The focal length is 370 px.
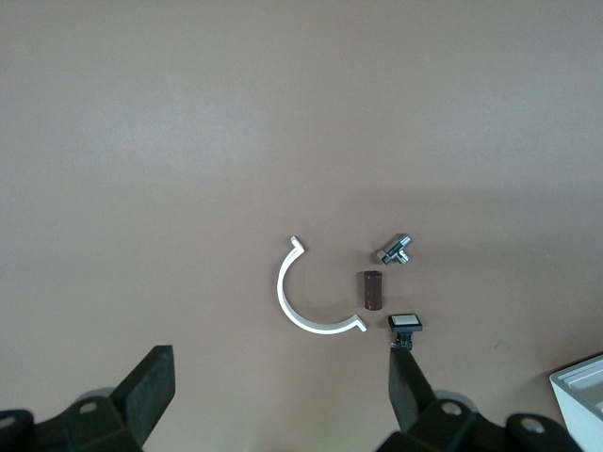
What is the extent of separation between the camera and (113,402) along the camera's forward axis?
113 mm

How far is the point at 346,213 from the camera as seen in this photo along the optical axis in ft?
1.970

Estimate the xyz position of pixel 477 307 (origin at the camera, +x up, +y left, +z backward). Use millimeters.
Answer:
(-135, -301, -633)

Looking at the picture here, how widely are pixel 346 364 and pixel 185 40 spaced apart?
59.7cm

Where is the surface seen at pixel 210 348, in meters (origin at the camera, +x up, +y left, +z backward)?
(-0.211, 0.166, -0.646)

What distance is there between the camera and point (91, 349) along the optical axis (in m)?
0.646

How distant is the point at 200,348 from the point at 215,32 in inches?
20.52

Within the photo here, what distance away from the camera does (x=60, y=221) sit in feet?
1.975

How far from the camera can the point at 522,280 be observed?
0.624 m

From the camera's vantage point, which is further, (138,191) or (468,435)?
(138,191)

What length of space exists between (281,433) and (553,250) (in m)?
0.584

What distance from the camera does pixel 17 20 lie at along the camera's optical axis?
21.37 inches

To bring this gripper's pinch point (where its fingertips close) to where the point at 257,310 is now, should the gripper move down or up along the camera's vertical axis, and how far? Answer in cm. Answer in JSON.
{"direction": "down", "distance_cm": 7.7}

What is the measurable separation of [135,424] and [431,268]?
568 millimetres

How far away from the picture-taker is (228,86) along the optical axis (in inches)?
22.12

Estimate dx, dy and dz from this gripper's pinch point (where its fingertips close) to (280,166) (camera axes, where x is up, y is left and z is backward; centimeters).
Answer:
(16.4, 2.8, -42.1)

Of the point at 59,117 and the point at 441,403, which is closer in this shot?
the point at 441,403

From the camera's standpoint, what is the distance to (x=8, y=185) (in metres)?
0.590

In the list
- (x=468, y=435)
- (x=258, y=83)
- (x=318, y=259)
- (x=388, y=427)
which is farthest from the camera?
(x=388, y=427)

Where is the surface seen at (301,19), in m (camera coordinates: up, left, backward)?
(0.316, 0.004, -0.544)

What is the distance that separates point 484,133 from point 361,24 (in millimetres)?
256

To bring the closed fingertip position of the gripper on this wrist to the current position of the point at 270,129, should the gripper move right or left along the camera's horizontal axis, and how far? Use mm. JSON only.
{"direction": "left", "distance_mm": 43}

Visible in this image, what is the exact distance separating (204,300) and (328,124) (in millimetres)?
360

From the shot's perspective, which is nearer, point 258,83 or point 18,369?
point 258,83

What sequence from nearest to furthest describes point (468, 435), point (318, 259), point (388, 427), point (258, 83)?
point (468, 435) < point (258, 83) < point (318, 259) < point (388, 427)

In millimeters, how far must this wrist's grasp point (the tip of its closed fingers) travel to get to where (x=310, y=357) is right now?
513

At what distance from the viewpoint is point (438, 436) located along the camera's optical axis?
0.301 feet
